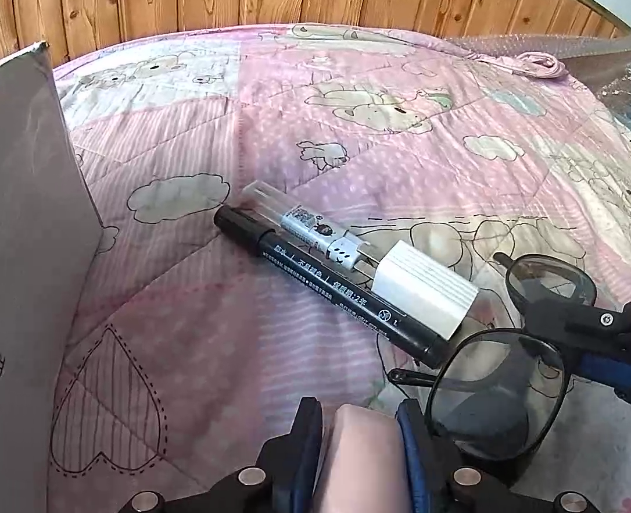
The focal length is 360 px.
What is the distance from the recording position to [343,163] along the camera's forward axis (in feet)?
0.796

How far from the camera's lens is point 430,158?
0.258m

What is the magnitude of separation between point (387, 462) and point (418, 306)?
0.242 ft

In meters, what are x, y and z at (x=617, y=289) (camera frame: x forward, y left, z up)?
(0.189, -0.215, -0.014)

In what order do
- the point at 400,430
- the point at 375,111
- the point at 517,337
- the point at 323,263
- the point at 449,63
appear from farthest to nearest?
the point at 449,63
the point at 375,111
the point at 323,263
the point at 517,337
the point at 400,430

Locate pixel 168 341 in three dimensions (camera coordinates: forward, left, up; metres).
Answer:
(0.148, 0.067, -0.035)

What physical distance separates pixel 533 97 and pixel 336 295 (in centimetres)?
50.2

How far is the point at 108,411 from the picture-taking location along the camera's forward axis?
0.124 meters

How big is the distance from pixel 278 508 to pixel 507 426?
0.095 m

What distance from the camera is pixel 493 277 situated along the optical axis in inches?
7.25

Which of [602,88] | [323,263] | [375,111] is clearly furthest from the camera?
[602,88]

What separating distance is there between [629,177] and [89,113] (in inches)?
25.31

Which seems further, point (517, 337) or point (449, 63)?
point (449, 63)

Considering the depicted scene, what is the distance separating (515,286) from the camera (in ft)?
0.576

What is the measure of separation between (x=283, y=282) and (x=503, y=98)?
41.1 cm

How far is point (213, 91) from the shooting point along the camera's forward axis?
32.0 cm

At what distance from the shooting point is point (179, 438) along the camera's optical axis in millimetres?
120

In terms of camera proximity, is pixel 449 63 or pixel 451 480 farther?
pixel 449 63

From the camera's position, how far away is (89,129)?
277 mm

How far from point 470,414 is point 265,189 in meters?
0.163

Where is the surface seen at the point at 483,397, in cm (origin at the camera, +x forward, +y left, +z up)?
(12.0, -6.5, -5.4)

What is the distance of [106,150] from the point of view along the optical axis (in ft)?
0.824
